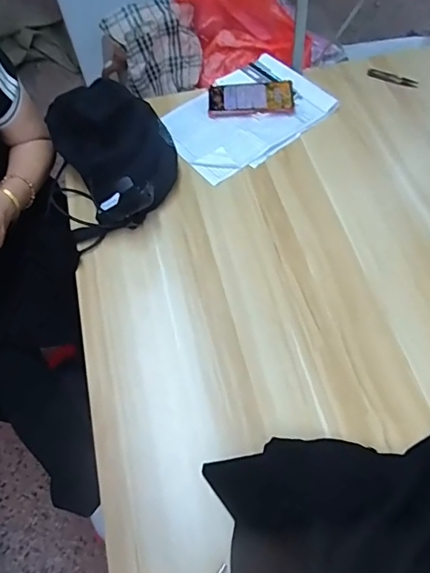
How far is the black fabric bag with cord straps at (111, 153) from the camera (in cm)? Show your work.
Opposite edges: (68, 91), (142, 220)
Physical size parallel to the image plane ~ 25.7 cm
Size in the image = sqrt((142 - 68)**2 + (220 - 91)**2) = 149 px
Focal length ~ 470 px
Distance from the camera = focal length * physical size / size in the image = 470 * 25.7 / 149 = 81.1 cm
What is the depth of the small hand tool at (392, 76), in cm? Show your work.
Opposite edges: (367, 71), (418, 85)
Physical size parallel to the image plane ~ 10.7 cm
Size in the image = sqrt((418 - 367)**2 + (85 - 71)**2) = 53 px
Distance from the camera = focal length * physical size / size in the image = 470 * 10.7 / 53 = 94.9 cm
